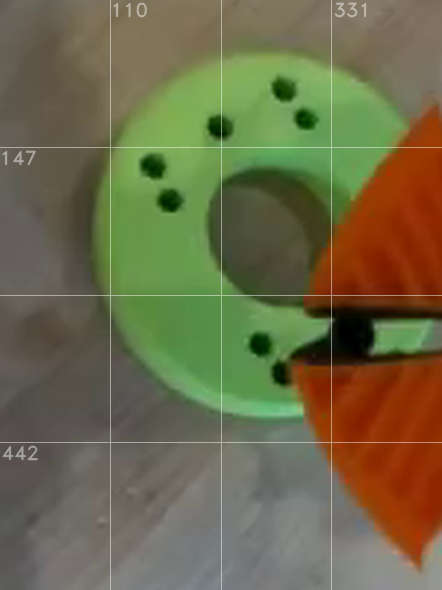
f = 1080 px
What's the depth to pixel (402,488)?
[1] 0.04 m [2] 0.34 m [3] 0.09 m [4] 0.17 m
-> 4
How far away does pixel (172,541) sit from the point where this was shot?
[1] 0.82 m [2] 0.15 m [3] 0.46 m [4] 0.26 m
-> 4
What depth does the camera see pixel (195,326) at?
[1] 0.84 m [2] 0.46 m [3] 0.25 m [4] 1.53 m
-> 3
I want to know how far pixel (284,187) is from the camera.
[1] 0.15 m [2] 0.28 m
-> 2
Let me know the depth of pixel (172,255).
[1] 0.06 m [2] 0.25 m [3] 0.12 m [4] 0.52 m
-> 2
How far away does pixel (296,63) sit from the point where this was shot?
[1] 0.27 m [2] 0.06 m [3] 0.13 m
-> 1
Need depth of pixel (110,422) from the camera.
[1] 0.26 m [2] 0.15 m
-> 1
